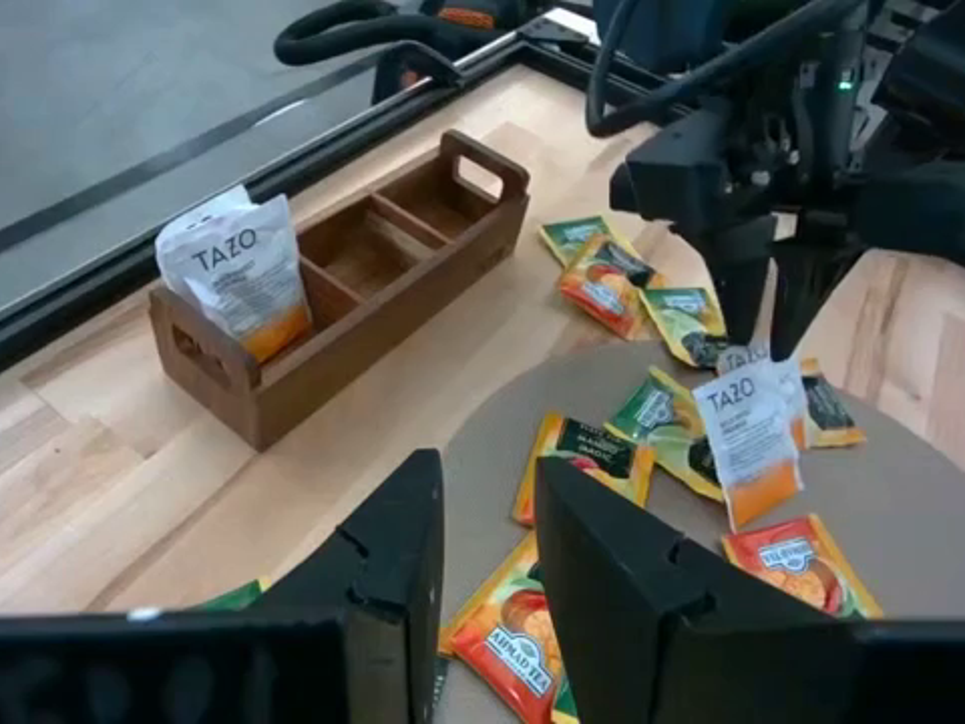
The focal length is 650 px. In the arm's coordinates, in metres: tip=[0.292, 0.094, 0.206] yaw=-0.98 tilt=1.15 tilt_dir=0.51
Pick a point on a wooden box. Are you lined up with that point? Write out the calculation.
Wooden box: pixel (413, 242)
Going straight down, the gripper lands: below the image
Offset right in the image ≈ 0.000 m
Offset up in the image ≈ 0.278 m
Image right, in the arm's axes = (cos(yaw), sin(yaw)) = (cos(-0.98), sin(-0.98)) = (0.557, -0.830)
Image up, in the arm's axes = (-sin(yaw), cos(yaw)) = (0.830, 0.557)
Move = offset right × image right + offset up × image up = 0.000 × (0.557, -0.830) + 0.278 × (0.830, 0.557) = (0.231, 0.155) m
New position = tip + move = (0.292, 0.094) + (0.231, 0.155) = (0.523, 0.249) m
Distance to move = √(0.231² + 0.155²) = 0.278 m
Lined up (within 0.02 m)? 0.278 ≥ 0.02, so no
